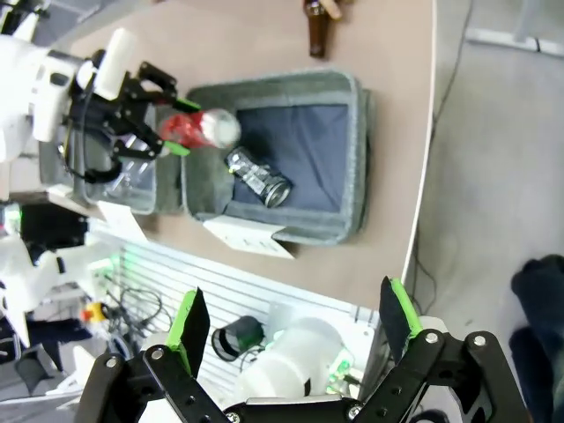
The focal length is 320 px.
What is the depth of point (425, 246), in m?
1.20
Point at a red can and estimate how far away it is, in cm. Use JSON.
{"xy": [216, 128], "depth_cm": 38.8}
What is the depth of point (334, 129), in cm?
48.0
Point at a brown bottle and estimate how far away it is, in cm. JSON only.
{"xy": [318, 17], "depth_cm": 45.5}
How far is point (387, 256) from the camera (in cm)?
46.1
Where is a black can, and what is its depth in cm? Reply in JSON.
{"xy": [267, 182], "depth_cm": 50.9}
